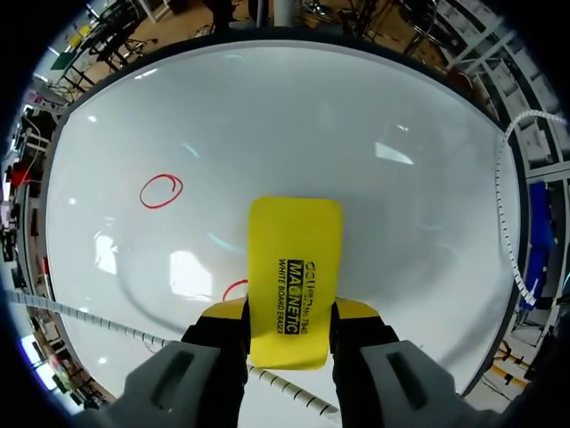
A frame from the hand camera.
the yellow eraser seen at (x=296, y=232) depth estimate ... 3 inches
